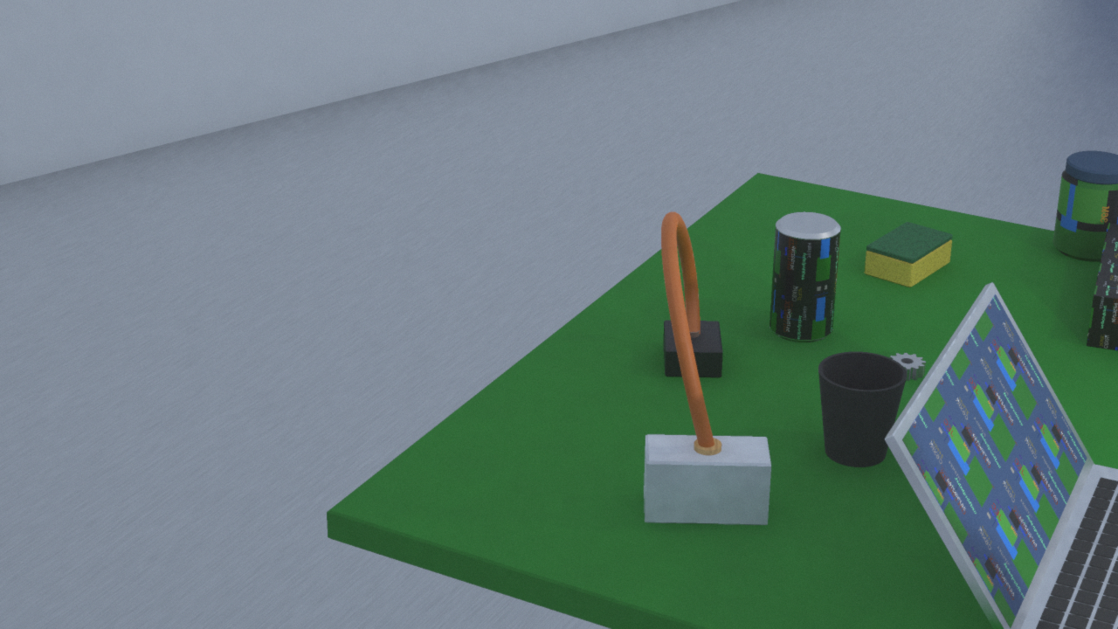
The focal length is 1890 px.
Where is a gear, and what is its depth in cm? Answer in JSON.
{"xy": [911, 365], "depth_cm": 187.7}
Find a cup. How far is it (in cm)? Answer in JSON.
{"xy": [859, 405], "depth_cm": 168.2}
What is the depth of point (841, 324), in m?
1.992
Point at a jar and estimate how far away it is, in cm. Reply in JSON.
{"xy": [1086, 204], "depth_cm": 211.6}
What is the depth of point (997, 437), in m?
1.566
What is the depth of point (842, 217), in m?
2.258
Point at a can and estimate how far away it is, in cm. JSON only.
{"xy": [804, 276], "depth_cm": 191.5}
